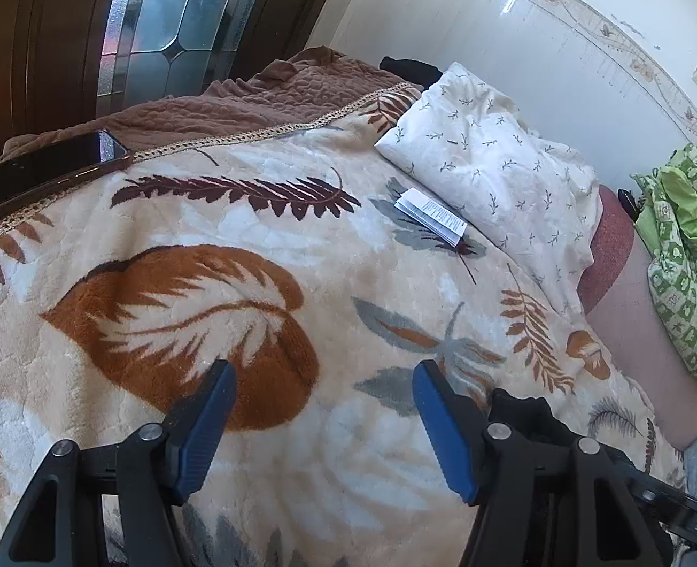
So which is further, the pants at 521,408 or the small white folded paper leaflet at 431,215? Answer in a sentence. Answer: Between the small white folded paper leaflet at 431,215 and the pants at 521,408, the one that lies farther from the camera is the small white folded paper leaflet.
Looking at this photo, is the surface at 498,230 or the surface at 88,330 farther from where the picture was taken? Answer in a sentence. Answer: In terms of distance to the camera, between the surface at 498,230 and the surface at 88,330 the larger belongs to the surface at 498,230.
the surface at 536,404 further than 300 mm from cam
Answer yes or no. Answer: No.
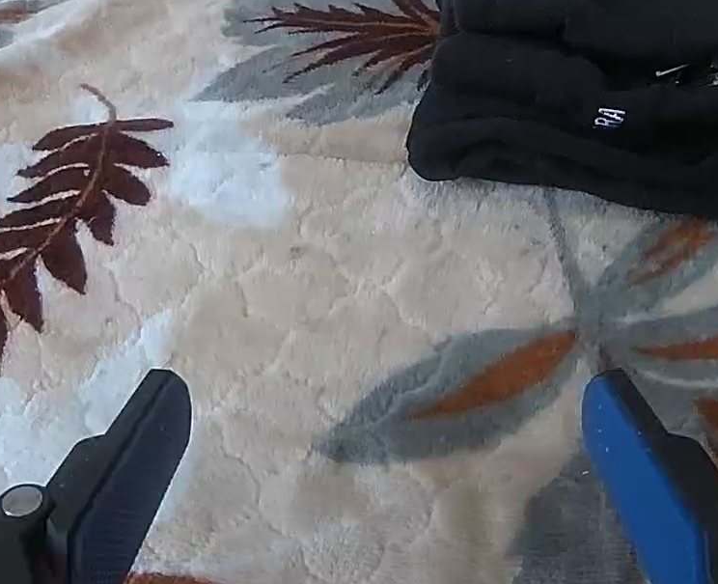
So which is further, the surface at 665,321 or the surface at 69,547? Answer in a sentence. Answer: Between the surface at 69,547 and the surface at 665,321, the one that lies farther from the camera is the surface at 665,321.
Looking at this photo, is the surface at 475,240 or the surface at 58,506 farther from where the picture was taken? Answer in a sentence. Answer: In terms of distance to the camera, between the surface at 475,240 and the surface at 58,506 the larger belongs to the surface at 475,240.
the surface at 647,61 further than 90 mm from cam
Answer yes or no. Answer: Yes.
